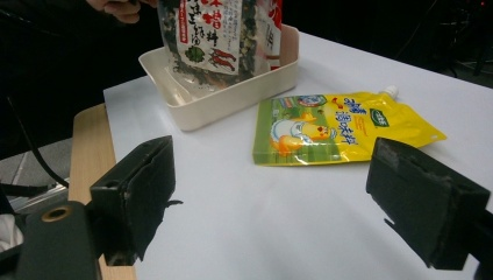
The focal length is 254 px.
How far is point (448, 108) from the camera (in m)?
0.332
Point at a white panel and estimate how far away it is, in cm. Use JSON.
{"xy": [223, 204], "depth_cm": 26.7}
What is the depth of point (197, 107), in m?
0.352
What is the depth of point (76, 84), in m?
1.165
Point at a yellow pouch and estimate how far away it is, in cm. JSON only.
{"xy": [338, 128], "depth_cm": 30.6}
